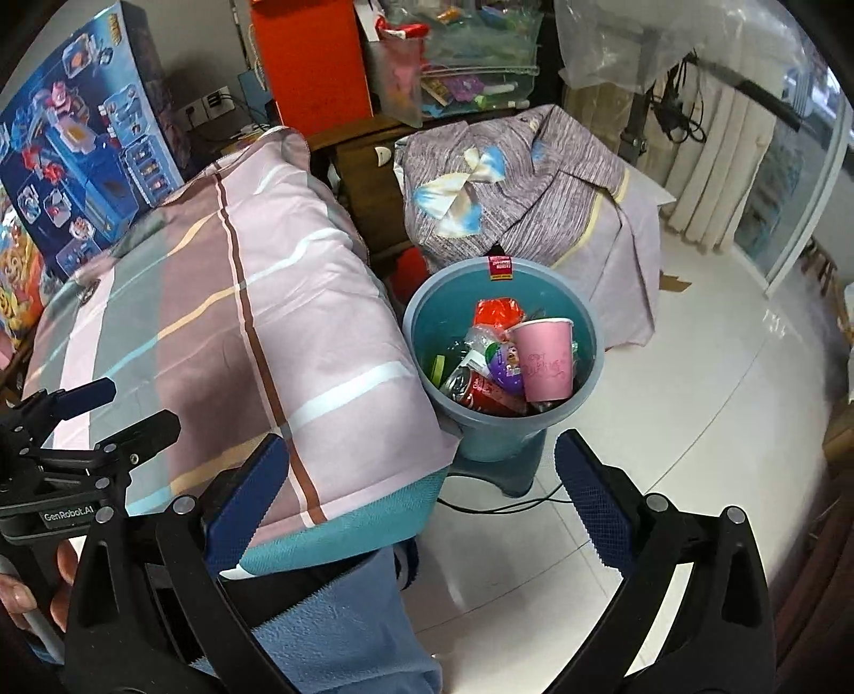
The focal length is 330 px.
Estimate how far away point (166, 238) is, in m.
0.437
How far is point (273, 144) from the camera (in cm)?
48.2
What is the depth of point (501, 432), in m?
0.302
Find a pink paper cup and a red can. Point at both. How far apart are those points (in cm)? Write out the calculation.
Pink paper cup: pixel (544, 343), depth ~ 32.5 cm
Red can: pixel (464, 386), depth ~ 35.2 cm
Offset across the image ~ 9.4 cm
Depth offset = 35.2 - 32.5 = 2.7 cm
Total distance = sqrt(offset across the image**2 + depth offset**2) = sqrt(9.4**2 + 2.7**2) = 9.8 cm
